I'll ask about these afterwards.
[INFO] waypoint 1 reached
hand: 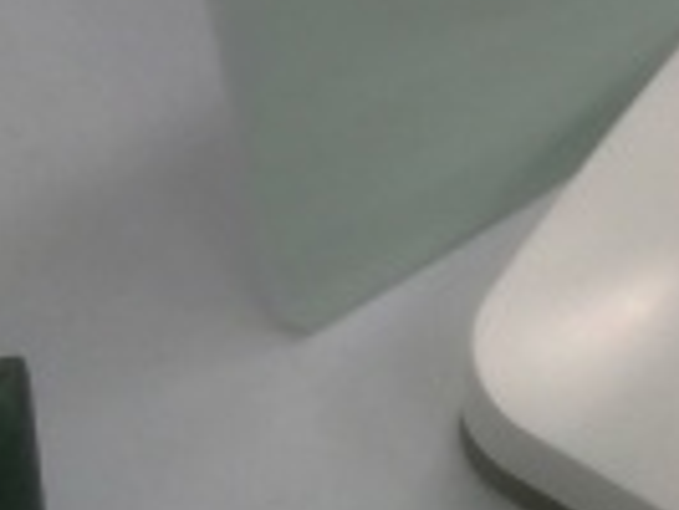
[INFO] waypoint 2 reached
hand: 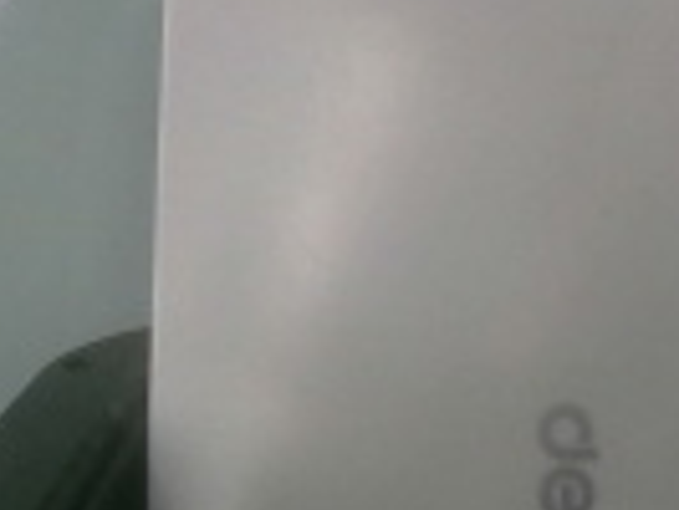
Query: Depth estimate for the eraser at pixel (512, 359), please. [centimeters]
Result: About 8.2 centimeters.
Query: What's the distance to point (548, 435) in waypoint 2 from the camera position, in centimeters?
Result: About 8.0 centimeters.
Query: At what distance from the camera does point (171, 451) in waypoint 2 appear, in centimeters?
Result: About 8.3 centimeters.
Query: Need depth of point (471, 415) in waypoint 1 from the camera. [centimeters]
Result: About 15.7 centimeters.
